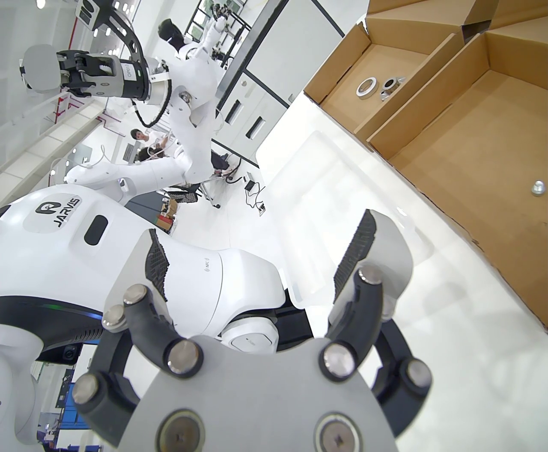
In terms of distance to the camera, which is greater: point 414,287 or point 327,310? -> point 327,310
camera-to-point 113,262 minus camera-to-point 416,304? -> 81 mm
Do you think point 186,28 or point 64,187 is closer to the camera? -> point 64,187
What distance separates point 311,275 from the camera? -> 420 mm
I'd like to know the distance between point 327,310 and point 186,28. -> 6522 mm
